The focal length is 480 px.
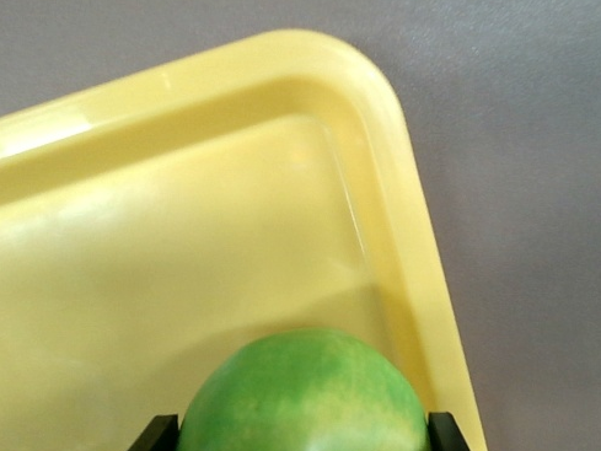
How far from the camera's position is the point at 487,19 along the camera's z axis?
17.5cm

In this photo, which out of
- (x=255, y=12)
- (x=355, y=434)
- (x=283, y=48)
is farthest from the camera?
(x=255, y=12)

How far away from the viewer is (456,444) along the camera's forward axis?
4.78 inches

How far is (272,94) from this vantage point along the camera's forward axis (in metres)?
0.160

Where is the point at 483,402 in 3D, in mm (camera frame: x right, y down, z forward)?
(82, 79, 202)

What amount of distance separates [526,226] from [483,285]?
30 mm

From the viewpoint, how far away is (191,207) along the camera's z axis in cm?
18.7

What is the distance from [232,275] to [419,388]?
86 millimetres

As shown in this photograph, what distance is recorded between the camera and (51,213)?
0.619ft

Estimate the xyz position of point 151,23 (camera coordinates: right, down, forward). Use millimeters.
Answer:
(-54, -73, 180)

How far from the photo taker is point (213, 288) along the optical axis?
7.56 inches

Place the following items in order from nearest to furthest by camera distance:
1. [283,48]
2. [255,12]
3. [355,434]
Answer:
1. [355,434]
2. [283,48]
3. [255,12]

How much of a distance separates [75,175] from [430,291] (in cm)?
13.6

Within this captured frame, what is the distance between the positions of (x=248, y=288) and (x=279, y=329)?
0.021 metres

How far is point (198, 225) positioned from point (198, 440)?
86mm

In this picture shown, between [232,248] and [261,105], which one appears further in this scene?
[232,248]

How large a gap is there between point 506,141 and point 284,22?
0.096 meters

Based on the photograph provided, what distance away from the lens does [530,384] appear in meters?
0.200

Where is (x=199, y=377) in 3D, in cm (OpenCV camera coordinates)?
(-4.2, 6.4, 20.0)

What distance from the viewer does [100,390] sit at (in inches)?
7.94

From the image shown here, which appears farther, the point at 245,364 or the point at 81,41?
the point at 81,41

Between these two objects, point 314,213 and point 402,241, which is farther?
point 314,213

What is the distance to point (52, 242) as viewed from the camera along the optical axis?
191mm
